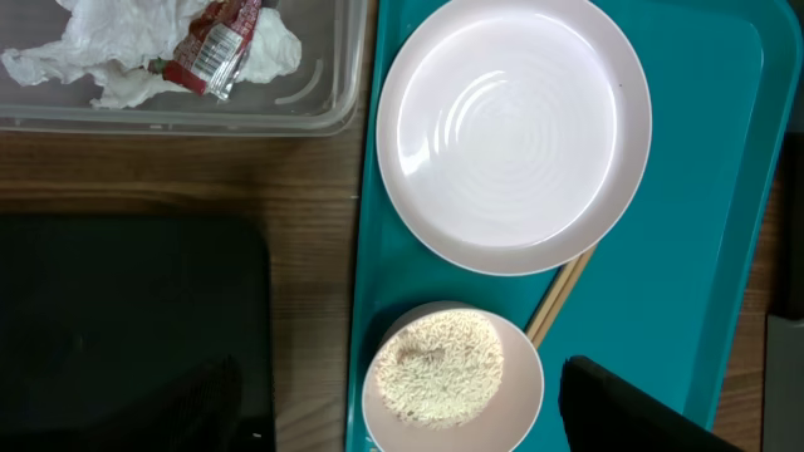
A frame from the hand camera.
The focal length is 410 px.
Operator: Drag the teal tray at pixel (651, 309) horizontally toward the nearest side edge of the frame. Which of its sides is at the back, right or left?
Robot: left
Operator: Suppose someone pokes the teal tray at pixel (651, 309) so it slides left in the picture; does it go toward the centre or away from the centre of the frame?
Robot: toward the centre
